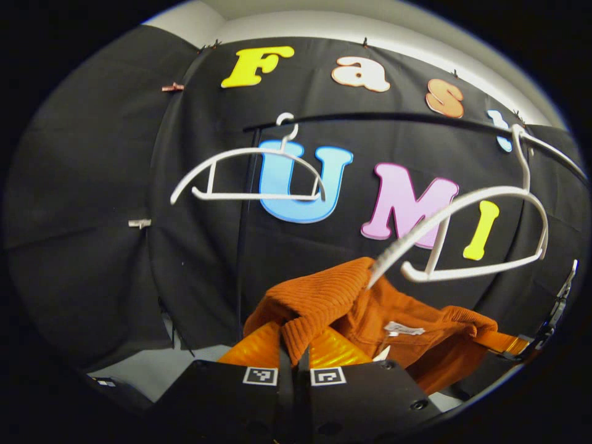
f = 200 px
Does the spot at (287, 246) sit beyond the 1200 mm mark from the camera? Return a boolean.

false

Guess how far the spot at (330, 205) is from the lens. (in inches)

25.7 in

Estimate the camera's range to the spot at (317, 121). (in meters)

0.265 m

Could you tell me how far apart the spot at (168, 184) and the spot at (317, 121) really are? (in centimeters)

75.2 cm

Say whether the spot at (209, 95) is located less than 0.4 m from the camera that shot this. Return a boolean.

false

